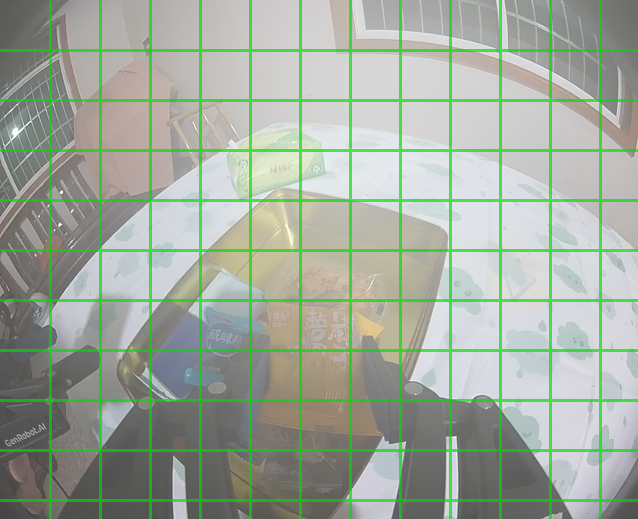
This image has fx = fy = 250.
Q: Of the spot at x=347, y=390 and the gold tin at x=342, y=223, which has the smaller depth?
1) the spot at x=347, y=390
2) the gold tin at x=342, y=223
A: 1)
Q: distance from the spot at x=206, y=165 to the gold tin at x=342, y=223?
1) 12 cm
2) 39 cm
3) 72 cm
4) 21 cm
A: 2)
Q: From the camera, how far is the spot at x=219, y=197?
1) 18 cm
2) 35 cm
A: 2)
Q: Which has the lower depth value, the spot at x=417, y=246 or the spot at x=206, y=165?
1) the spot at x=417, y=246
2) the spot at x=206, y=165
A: 1)
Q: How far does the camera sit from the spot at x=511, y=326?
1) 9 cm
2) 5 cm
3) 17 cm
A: 3)
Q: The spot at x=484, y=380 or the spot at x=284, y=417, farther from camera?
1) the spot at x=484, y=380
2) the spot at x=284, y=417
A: 1)
